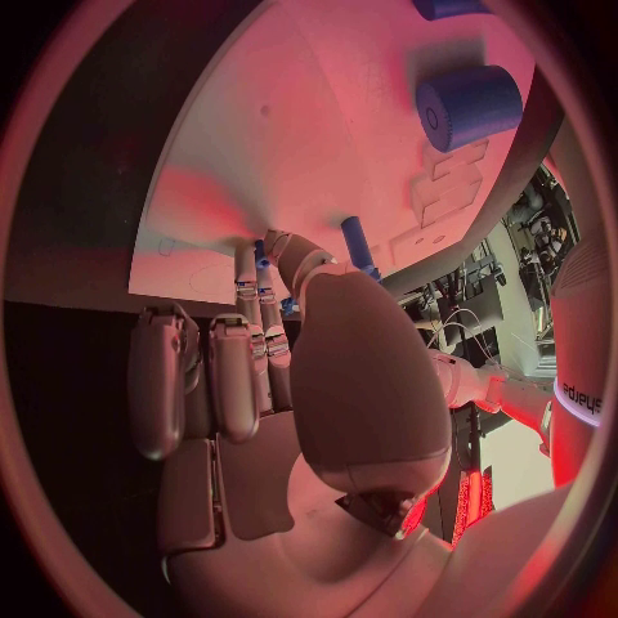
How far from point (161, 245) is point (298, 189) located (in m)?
0.11

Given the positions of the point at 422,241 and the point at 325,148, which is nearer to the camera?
the point at 325,148

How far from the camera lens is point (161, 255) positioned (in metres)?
0.11

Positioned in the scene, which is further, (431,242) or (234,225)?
(431,242)

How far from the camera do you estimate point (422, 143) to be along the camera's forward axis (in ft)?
0.28

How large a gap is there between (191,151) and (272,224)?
0.08 meters

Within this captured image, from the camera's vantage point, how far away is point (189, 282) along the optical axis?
16.4 cm

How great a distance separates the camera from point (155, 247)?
0.339 ft

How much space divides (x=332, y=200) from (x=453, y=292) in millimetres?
894

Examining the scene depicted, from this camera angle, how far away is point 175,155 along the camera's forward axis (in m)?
0.06

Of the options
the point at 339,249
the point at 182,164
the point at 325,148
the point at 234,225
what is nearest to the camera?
the point at 182,164

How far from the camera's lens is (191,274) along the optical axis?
15.3 centimetres

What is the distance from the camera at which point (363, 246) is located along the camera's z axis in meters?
0.12

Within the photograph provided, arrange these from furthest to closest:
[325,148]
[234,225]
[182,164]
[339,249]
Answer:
[339,249]
[234,225]
[325,148]
[182,164]

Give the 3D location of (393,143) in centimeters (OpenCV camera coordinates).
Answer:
(5.8, -8.8, 8.6)

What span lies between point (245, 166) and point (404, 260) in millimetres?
293

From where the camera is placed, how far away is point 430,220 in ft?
0.46

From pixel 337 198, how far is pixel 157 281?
0.601ft

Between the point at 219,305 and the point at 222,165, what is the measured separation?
0.23 m

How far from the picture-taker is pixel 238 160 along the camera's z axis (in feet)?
0.26

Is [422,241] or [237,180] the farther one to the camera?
[422,241]

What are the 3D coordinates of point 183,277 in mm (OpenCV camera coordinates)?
(-125, -26, 152)

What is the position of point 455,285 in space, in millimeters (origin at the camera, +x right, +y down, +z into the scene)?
(729, -92, 651)
